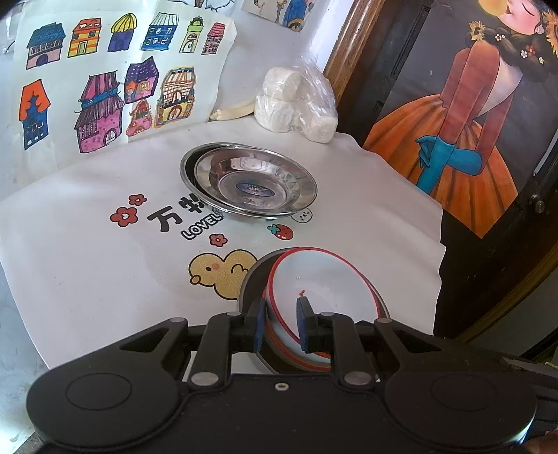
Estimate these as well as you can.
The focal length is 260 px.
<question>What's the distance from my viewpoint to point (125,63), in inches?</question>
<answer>Roughly 9.3 inches.</answer>
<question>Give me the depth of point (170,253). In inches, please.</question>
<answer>9.2 inches, roughly.</answer>
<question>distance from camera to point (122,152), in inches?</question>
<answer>The camera is 12.1 inches from point (122,152).</answer>
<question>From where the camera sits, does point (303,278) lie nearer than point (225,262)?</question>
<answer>Yes.</answer>
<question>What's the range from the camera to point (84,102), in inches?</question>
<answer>Roughly 8.7 inches from the viewpoint.</answer>
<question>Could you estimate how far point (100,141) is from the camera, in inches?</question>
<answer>Its depth is about 11.1 inches.</answer>
